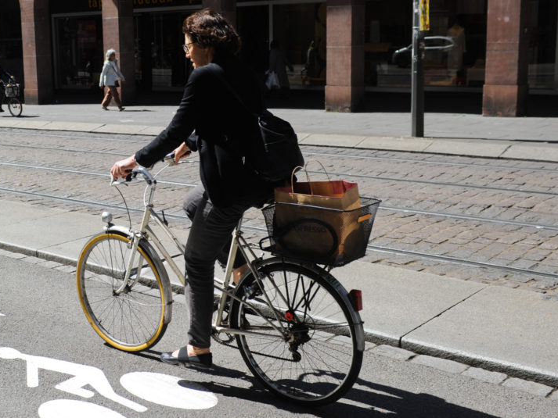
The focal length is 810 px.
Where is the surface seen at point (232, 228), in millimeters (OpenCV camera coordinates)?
(-246, 102, 4231)

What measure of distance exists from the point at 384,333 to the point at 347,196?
161 cm

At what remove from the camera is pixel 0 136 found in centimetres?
1765

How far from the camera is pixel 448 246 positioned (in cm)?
750

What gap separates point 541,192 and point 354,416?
6.40m

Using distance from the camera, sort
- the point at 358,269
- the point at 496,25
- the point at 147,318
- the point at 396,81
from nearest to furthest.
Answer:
the point at 147,318 → the point at 358,269 → the point at 496,25 → the point at 396,81

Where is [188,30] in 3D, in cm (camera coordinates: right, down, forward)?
(-46, -90, 406)

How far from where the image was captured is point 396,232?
8076 millimetres

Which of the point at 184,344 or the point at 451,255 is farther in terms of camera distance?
the point at 451,255

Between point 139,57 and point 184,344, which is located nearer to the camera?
point 184,344

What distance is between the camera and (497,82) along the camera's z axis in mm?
17947

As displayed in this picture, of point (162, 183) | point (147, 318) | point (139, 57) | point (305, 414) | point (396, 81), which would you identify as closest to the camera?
point (305, 414)

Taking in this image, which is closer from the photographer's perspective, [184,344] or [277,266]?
[277,266]

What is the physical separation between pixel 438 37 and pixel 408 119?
18.9ft

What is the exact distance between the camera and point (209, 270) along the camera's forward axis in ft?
14.2

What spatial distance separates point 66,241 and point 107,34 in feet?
59.9

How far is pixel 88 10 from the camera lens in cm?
3119

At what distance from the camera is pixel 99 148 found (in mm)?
15031

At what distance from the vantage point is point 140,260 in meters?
4.77

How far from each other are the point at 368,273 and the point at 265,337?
2316mm

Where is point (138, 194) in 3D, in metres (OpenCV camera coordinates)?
(-1.86, -0.20, 10.61)

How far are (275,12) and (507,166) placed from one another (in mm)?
16877

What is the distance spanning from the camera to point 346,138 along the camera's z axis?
48.1 ft
